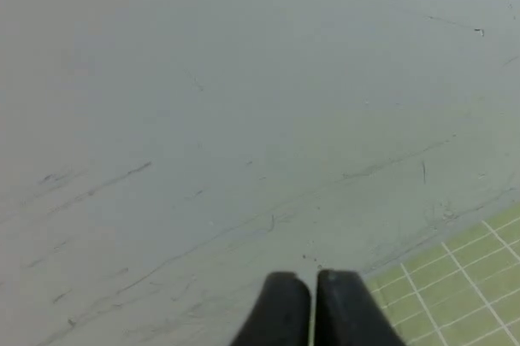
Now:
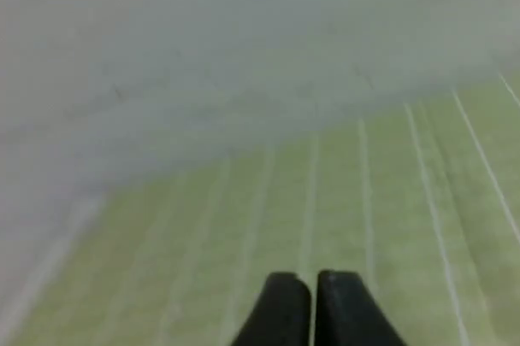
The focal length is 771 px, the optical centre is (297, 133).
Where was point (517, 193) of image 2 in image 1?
out of view
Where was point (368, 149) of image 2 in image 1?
out of view
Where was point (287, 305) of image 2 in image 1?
on the gripper
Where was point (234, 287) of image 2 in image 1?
out of view
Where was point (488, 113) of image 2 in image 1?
[441, 294]
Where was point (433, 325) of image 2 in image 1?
out of view
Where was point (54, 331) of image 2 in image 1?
out of view
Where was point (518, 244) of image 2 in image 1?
out of view
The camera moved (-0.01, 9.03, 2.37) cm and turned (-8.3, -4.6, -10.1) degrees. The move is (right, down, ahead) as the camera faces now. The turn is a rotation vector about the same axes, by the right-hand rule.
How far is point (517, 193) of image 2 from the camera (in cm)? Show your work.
Match in image 1: out of view, so can't triangulate
Estimated depth ≈ 54.4 cm
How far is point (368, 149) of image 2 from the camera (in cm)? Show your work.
Match in image 1: out of view, so can't triangulate
Estimated depth ≈ 71.0 cm
